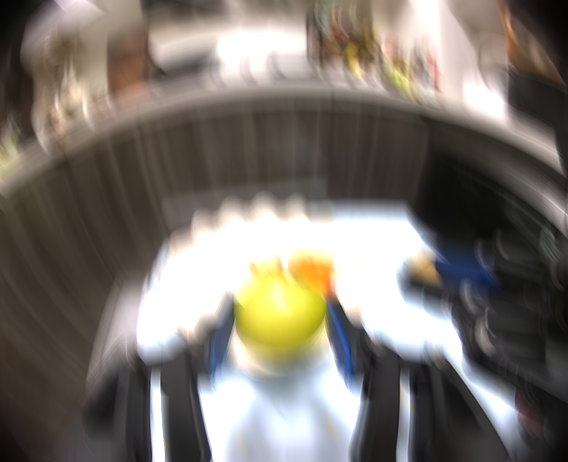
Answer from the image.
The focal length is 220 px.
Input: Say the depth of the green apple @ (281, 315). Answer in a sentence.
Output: Looking through the camera, the green apple @ (281, 315) is about 3.5 in away.
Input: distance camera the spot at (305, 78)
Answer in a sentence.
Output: From where the picture was taken, the spot at (305, 78) is about 18.6 in away.
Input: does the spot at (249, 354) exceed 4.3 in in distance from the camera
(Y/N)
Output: Y
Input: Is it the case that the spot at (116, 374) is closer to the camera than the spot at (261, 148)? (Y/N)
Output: Y
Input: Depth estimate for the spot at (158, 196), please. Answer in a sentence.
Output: From the viewpoint of this photo, the spot at (158, 196) is 24.8 in away.
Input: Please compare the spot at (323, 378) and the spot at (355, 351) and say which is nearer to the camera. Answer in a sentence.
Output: Comparing the spot at (323, 378) with the spot at (355, 351), the nearer to the camera is the spot at (355, 351).
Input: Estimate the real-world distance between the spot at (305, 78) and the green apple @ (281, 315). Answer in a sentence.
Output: The vector from the spot at (305, 78) to the green apple @ (281, 315) has a length of 24.4 in.
